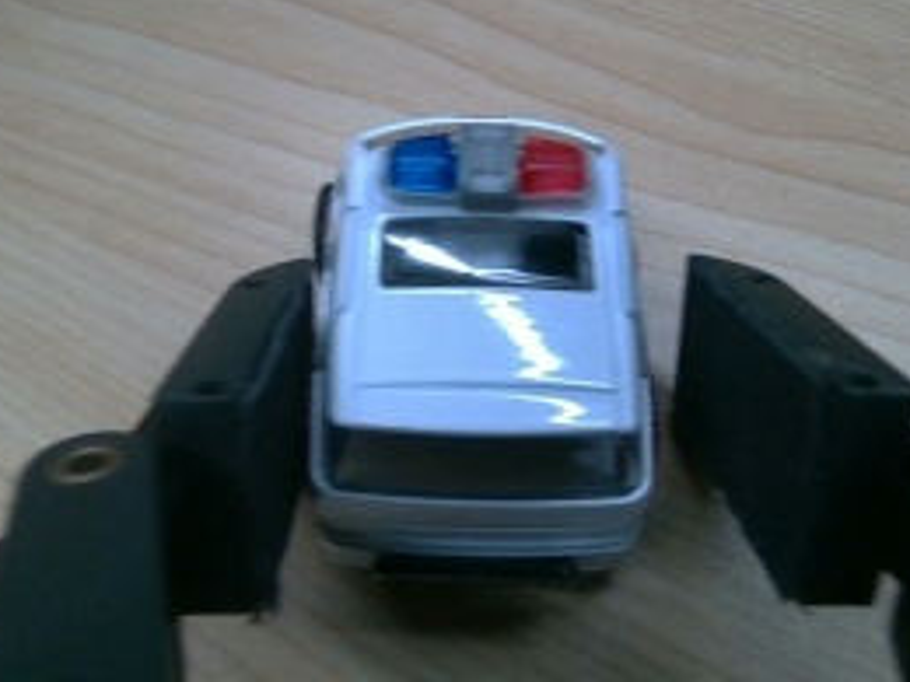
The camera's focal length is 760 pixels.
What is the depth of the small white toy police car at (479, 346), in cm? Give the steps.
True span ≈ 3.4 cm
Edges: (320, 346), (642, 346)
Apparent span = 642 − 320 = 322 px
Depth = focal length × true span / apparent span = 760 × 3.4 / 322 = 8.0 cm
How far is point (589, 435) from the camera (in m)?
0.073
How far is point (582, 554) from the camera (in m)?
0.078
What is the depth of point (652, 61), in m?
0.142
